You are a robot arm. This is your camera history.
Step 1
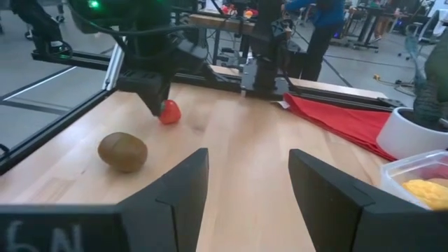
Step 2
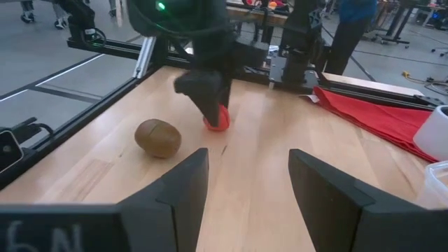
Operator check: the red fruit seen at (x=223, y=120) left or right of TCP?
Left
